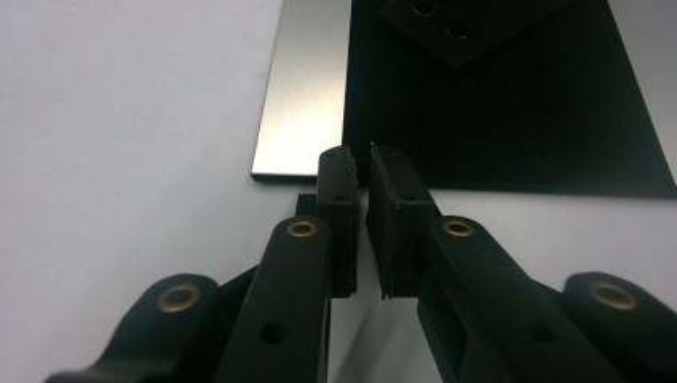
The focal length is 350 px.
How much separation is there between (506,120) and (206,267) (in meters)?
0.112

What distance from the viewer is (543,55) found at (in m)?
0.134

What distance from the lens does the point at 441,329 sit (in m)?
0.070

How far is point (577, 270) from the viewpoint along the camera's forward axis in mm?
102

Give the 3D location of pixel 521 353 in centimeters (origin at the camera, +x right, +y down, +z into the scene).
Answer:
(2.4, 2.1, 4.6)

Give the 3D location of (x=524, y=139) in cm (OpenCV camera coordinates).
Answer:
(6.4, -1.8, 11.9)

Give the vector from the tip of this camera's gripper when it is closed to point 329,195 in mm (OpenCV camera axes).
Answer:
(-7, 6, -26)

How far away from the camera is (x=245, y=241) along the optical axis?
108 mm

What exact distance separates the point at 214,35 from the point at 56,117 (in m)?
0.068

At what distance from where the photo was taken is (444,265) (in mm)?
66

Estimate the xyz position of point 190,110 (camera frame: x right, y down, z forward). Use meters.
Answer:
(-0.056, -0.030, 0.130)

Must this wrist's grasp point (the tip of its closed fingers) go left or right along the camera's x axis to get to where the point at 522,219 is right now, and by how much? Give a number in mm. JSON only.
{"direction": "right", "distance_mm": 53}

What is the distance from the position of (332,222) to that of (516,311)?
0.041m

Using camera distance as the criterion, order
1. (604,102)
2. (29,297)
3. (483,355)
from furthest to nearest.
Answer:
(604,102) > (29,297) > (483,355)

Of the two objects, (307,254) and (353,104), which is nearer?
(307,254)

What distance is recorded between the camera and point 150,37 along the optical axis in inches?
5.77

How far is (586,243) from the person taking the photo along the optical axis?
0.345ft

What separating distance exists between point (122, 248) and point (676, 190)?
0.580ft

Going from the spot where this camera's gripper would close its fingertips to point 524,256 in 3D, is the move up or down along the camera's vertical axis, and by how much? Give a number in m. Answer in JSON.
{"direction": "down", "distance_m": 0.024}

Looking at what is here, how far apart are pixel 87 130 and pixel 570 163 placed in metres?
0.172

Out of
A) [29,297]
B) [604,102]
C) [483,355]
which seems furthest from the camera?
[604,102]

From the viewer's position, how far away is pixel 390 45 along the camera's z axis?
0.138 metres

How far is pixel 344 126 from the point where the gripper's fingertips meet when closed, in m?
0.024

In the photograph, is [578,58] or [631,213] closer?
[631,213]

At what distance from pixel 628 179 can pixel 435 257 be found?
3.43 inches

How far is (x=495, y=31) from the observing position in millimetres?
136

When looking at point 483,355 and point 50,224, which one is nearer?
point 483,355
